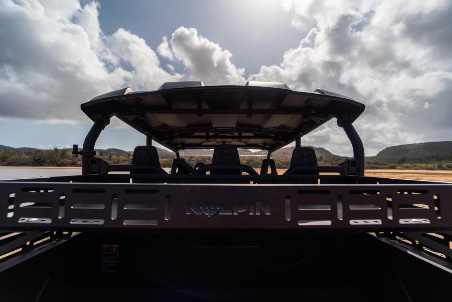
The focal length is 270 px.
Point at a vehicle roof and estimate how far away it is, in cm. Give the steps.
Position in the image: (224, 112)
Endpoints: (81, 108), (359, 112)
Span in pixels = √((359 − 81)² + (112 − 108)²) = 278 px
Physical span ≈ 148.3 cm
Depth = focal length × physical span / span in pixels = 270 × 148.3 / 278 = 144.0 cm
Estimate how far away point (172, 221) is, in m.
0.72
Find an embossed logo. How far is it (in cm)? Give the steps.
Position in the image: (230, 210)
Endpoints: (186, 208), (269, 208)
Span in pixels = 269 − 186 = 83 px
Physical span ≈ 22.7 cm
Depth = focal length × physical span / span in pixels = 270 × 22.7 / 83 = 73.8 cm
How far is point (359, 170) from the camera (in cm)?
133.5
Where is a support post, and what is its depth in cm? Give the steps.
Position in the image: (354, 144)
Endpoints: (345, 118), (364, 175)
Span in pixels = √((364 − 345)² + (175 − 118)²) = 60 px
Physical span ≈ 30.4 cm
Depth = focal length × physical span / span in pixels = 270 × 30.4 / 60 = 136.8 cm
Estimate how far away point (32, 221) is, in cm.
73.7
